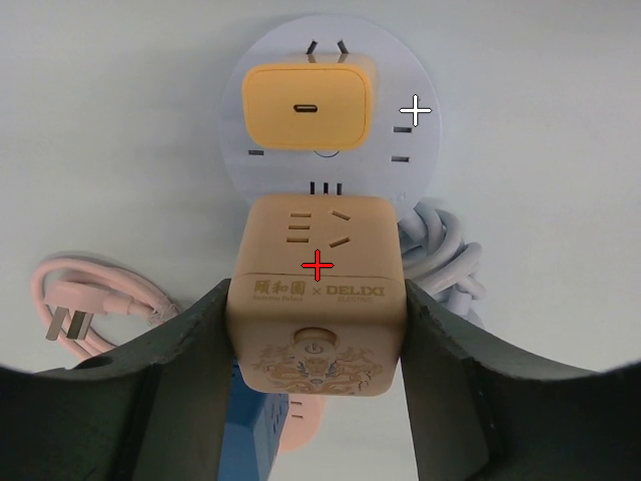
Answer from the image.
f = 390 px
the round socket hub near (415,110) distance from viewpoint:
169 millimetres
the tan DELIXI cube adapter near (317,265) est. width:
55 millimetres
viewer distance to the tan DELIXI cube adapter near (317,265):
127 millimetres
